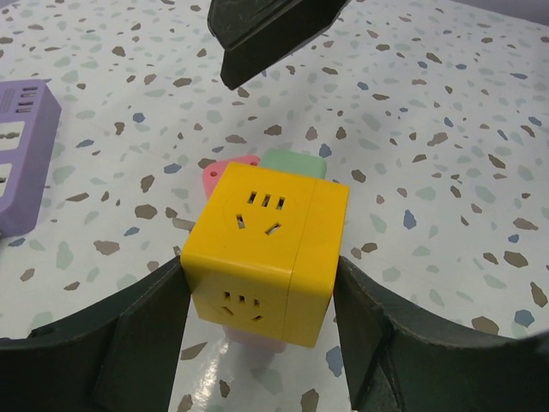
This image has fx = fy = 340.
Suppose the image is mirrored top-to-bottom; is the purple power strip then positioned higher in it than the yellow cube socket?
1: no
2: yes
Answer: 1
Were the photo reflected across its vertical midline, where would the purple power strip end up, left or right?
1: right
2: left
Answer: 1
An arrow in the image starts at the yellow cube socket and ends at the purple power strip. Ignoring vertical movement, which way does it point, left or right?
1: right
2: left
Answer: 2
Rebuilding this photo as paper cutout layers, should the purple power strip be placed in front of the yellow cube socket?
1: no
2: yes
Answer: 1
Moving your eyes downward from the top of the picture, which do you hit first: the yellow cube socket or the purple power strip?
1: the purple power strip
2: the yellow cube socket
Answer: 1
